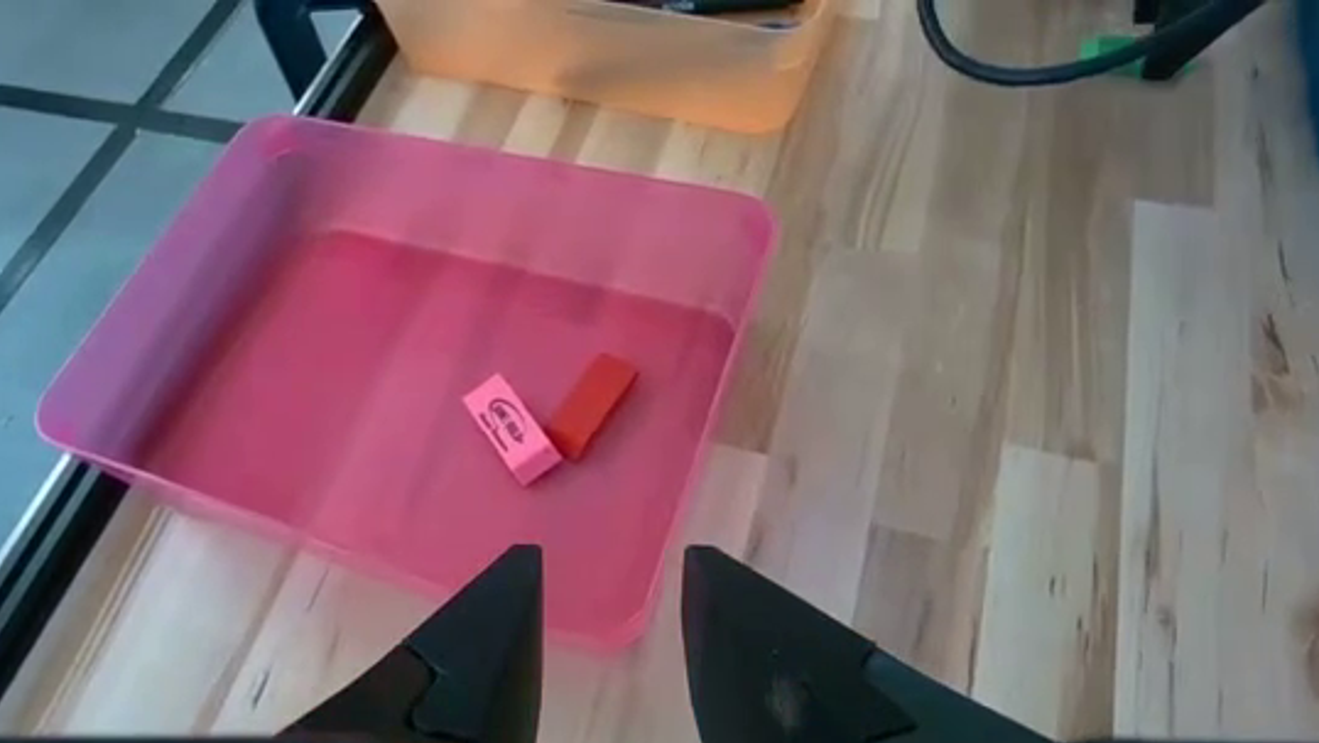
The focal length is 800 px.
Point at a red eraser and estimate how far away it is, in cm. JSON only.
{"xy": [604, 383], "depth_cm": 35.0}
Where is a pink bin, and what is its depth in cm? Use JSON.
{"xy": [381, 268], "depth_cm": 41.1}
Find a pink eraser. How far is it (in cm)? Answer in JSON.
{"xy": [494, 405], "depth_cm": 35.2}
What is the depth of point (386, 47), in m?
0.483
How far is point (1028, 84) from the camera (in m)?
0.407
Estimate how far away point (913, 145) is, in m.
0.401
